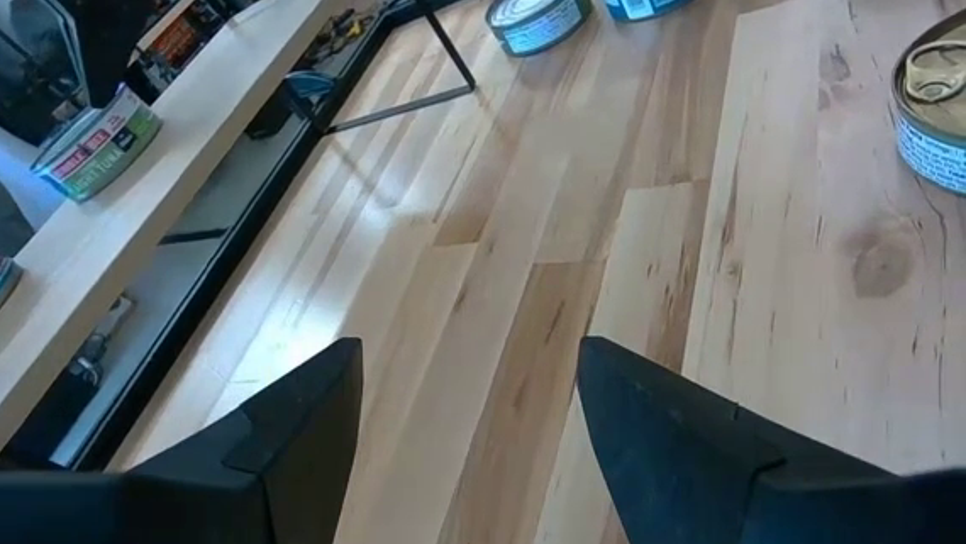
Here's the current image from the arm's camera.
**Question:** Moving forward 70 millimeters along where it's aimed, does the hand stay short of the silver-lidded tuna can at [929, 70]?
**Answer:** yes

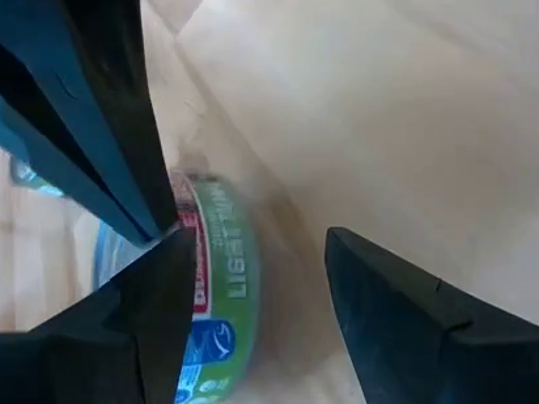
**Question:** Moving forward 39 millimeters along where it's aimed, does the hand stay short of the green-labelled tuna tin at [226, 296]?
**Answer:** no

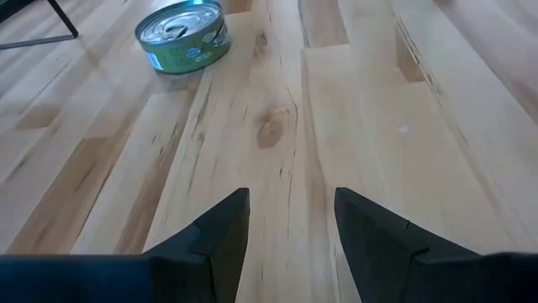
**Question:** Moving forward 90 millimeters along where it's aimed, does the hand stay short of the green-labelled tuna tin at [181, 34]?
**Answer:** yes

